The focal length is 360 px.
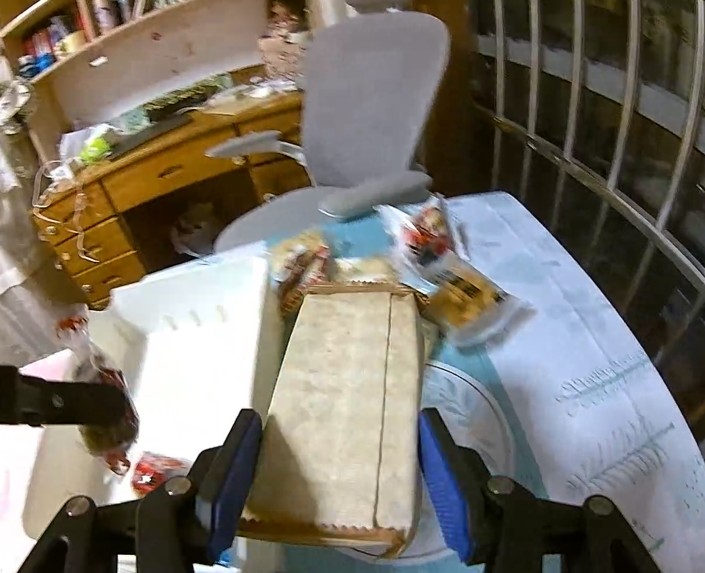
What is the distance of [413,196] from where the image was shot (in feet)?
2.163

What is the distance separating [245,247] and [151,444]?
0.344 metres

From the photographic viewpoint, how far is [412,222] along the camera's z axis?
45.0 centimetres

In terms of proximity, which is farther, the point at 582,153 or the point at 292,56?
the point at 292,56

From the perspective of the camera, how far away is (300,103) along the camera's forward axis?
1017mm

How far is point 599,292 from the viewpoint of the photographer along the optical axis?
41.9 cm

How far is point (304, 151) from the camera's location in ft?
3.364

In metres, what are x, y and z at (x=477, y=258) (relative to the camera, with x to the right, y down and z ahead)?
(0.178, -0.042, 0.490)

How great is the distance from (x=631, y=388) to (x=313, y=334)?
384 mm

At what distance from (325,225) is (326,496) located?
1.704ft

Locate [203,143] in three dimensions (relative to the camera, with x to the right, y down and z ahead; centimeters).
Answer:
(-46.3, -46.5, 100.8)

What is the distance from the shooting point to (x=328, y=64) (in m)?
0.855

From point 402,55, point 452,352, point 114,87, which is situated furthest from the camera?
point 114,87

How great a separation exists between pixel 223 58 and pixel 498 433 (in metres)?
1.645

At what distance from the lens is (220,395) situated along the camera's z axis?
0.366 meters

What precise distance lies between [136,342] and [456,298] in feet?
1.368

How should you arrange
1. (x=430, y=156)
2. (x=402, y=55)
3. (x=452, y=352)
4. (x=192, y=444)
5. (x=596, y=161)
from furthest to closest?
(x=430, y=156)
(x=402, y=55)
(x=596, y=161)
(x=452, y=352)
(x=192, y=444)

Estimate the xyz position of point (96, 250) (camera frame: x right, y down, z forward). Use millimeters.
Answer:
(-953, -159, 1090)

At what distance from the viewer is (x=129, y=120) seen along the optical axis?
126.3 cm

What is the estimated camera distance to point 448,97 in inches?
32.65

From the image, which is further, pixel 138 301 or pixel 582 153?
pixel 582 153

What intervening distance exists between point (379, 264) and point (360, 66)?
64.3 centimetres

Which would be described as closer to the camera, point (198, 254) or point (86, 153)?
point (86, 153)
